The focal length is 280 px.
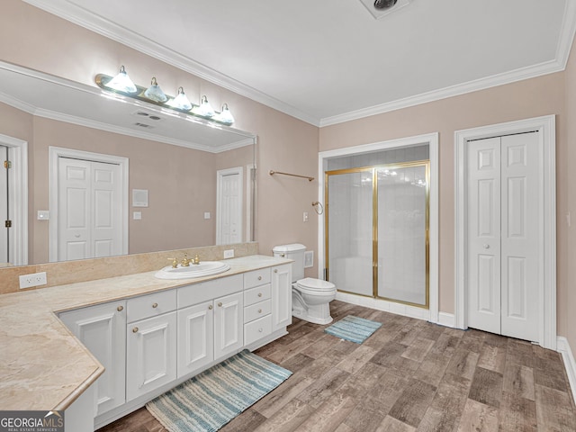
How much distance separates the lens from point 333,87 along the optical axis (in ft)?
9.94

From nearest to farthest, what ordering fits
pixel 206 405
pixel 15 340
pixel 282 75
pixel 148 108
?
pixel 15 340, pixel 206 405, pixel 148 108, pixel 282 75

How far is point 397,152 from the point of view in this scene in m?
3.68

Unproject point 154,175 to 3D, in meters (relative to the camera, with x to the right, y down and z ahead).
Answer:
(-1.12, -0.34, 2.32)

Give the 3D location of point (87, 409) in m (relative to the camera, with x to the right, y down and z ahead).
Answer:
(-0.62, 0.60, 0.86)

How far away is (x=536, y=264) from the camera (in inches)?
103

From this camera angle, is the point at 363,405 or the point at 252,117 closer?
the point at 363,405

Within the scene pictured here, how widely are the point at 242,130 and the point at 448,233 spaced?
2525 mm

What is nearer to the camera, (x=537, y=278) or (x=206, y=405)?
(x=206, y=405)

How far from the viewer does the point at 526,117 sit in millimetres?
2619

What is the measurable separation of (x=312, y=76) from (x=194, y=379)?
2.88 m

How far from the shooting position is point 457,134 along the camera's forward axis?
117 inches

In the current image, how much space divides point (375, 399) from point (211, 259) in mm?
1779

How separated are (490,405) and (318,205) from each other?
2799 mm

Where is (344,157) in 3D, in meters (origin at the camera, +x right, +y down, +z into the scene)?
(0.84, -0.87, 4.15)

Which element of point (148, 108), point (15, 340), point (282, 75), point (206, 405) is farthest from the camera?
point (282, 75)

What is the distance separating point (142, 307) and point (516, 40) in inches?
133

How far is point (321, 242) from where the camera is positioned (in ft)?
13.3

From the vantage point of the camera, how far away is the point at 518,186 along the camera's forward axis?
2.71 m

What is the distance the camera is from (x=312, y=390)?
78.5 inches

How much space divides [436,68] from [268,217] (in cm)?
227

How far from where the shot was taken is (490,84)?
2783 millimetres

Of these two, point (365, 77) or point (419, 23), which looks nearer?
point (419, 23)
